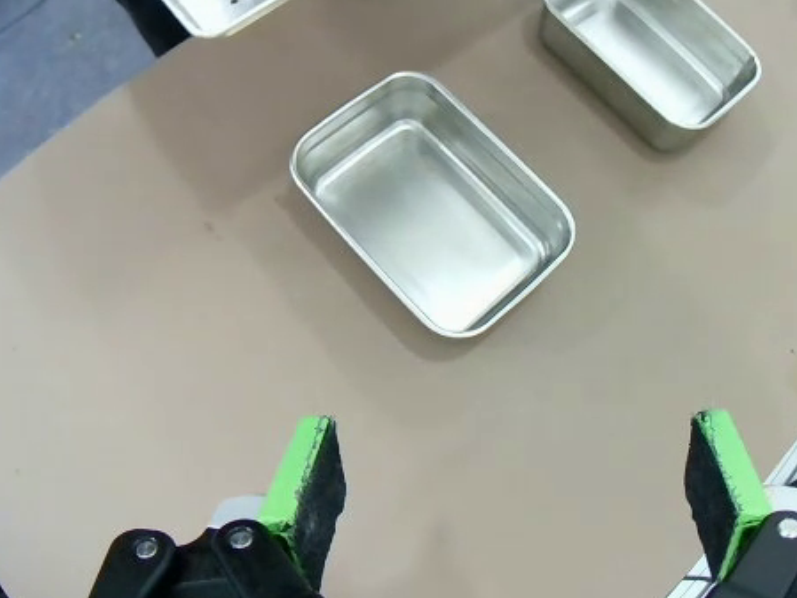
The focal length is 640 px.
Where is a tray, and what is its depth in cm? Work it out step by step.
Location: (462, 231)
Endpoints: (346, 105), (523, 297)
Size in pixels = sqrt((523 - 346)**2 + (297 - 105)**2) = 261 px
True size ~ 19.0 cm
Depth = focal length * true size / size in pixels = 640 * 19.0 / 261 = 46.6 cm
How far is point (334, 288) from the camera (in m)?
0.450
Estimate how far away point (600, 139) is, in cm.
52.4
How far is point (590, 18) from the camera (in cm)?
57.0
